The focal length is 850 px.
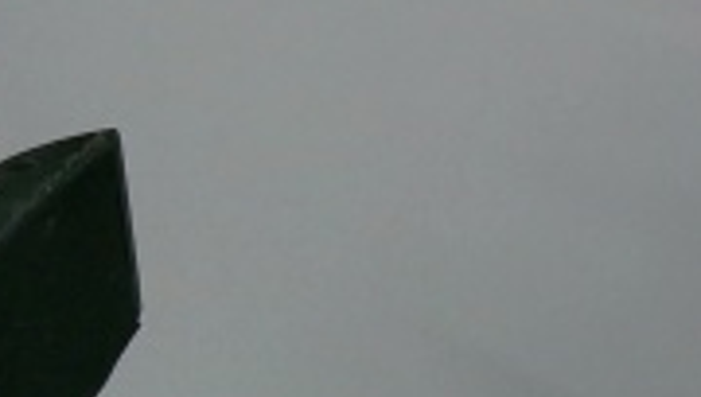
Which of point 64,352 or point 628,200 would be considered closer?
point 64,352

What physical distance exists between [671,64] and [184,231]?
15.3 centimetres

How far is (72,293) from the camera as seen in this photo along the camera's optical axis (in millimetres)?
83

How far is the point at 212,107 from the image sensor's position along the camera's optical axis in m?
0.281

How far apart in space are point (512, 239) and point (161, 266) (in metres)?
0.094

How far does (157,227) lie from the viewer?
0.250 metres

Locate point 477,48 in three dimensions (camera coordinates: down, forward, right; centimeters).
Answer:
(-5.0, 27.5, 4.2)

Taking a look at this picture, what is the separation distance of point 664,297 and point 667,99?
7.1cm

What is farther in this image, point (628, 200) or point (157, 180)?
point (157, 180)

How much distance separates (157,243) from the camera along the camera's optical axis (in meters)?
0.245

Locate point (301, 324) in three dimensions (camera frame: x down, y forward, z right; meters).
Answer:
(0.031, 0.216, -0.011)

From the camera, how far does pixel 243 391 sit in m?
0.207

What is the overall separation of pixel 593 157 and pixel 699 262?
4.4cm

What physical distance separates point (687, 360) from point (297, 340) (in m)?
0.092

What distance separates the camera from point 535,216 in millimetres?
223

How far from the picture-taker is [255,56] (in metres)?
0.296

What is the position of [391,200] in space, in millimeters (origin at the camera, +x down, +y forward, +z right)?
(0, 238, 12)

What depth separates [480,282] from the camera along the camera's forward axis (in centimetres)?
21.3

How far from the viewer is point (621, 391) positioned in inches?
7.28

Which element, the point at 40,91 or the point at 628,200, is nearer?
the point at 628,200

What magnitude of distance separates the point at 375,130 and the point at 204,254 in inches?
2.44

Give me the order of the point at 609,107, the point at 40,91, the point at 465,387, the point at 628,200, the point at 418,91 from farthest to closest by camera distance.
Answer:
1. the point at 40,91
2. the point at 418,91
3. the point at 609,107
4. the point at 628,200
5. the point at 465,387

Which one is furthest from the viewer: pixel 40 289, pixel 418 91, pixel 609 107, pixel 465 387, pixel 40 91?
pixel 40 91
